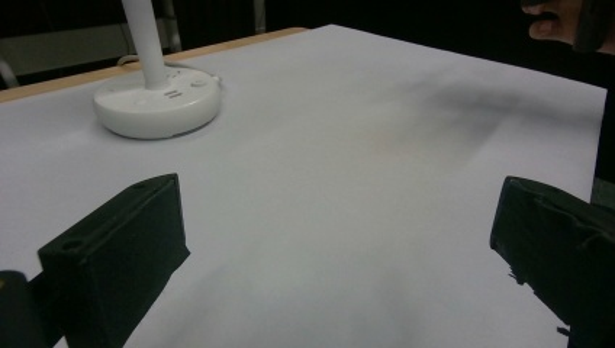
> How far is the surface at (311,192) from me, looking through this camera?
24.1 cm
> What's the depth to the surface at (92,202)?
22.0 cm
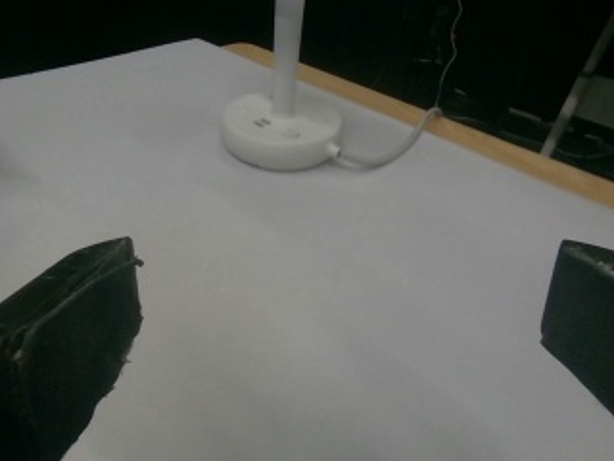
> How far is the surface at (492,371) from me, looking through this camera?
23.4 cm
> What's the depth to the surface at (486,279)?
29.2 cm
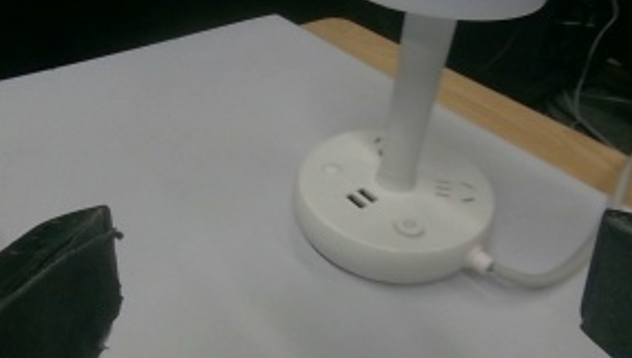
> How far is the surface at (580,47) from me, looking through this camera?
160.8 cm
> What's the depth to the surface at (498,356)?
23.0 cm
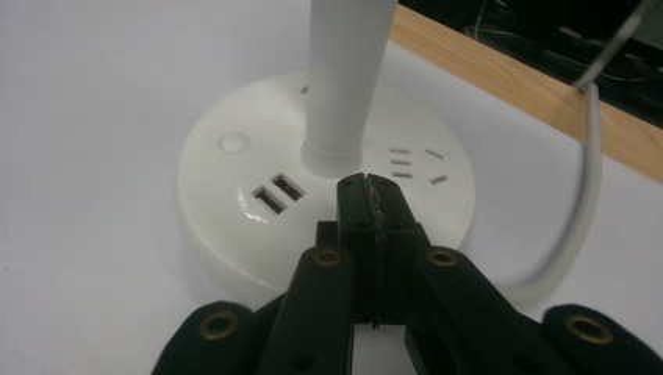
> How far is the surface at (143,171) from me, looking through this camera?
15.6 cm
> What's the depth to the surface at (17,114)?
17.0 cm
